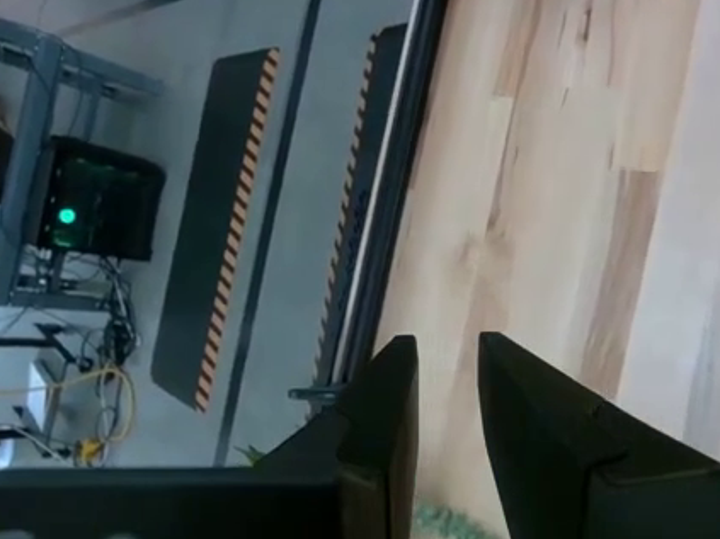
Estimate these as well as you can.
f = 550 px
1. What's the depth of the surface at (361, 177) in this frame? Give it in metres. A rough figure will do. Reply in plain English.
I'd estimate 1.8m.
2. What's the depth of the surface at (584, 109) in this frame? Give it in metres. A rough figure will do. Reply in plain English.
I'd estimate 0.4m.
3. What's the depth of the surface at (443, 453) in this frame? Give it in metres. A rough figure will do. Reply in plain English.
I'd estimate 0.5m.
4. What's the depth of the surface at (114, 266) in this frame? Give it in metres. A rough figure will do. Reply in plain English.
I'd estimate 3.0m.
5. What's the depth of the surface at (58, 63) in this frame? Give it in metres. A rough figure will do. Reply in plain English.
I'd estimate 2.8m.
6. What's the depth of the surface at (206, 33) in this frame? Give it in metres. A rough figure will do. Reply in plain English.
I'd estimate 2.7m.
